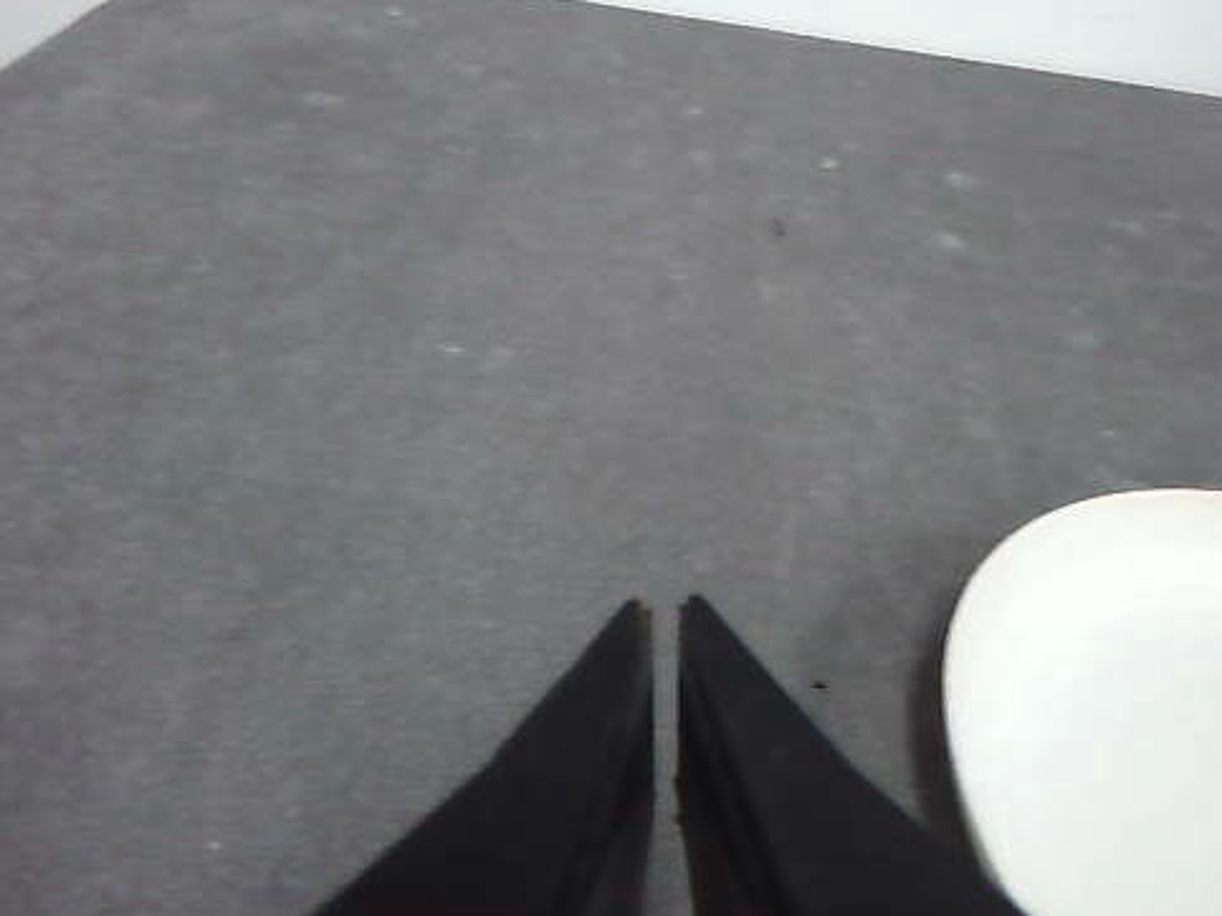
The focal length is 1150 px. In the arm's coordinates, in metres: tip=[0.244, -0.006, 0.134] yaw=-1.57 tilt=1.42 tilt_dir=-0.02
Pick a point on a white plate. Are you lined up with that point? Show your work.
White plate: pixel (1215, 722)
Spot straight below the gripper: below the picture
Gap right in the picture ≈ 0.150 m
Gap up in the picture ≈ 0.111 m
Picture right, in the arm's axes = (cos(yaw), sin(yaw)) = (cos(-1.57), sin(-1.57)) = (0.001, -1.000)
Picture up, in the arm's axes = (-sin(yaw), cos(yaw)) = (1.000, 0.001)
Move = gap right × picture right + gap up × picture up = 0.150 × (0.001, -1.000) + 0.111 × (1.000, 0.001) = (0.111, -0.150) m
New position = tip + move = (0.244, -0.006) + (0.111, -0.150) = (0.355, -0.156) m
Length of the move = √(0.111² + (-0.150)²) = 0.187 m
Lined up (within 0.02 m)? 0.187 ≥ 0.02, so no
